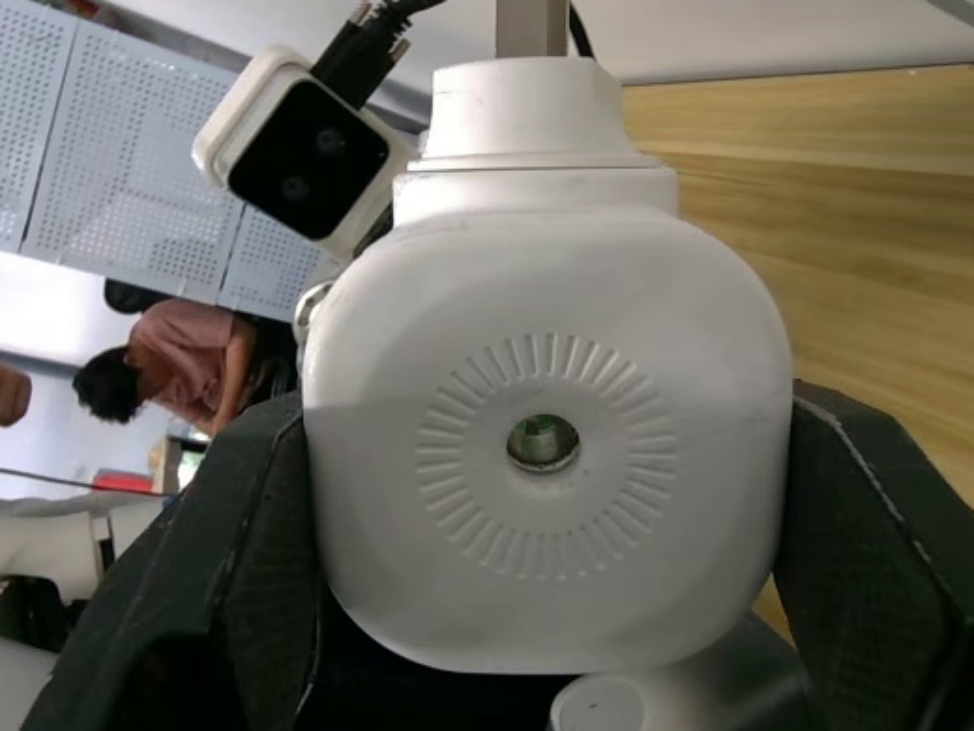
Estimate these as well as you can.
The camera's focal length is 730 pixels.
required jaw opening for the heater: 5.5 centimetres
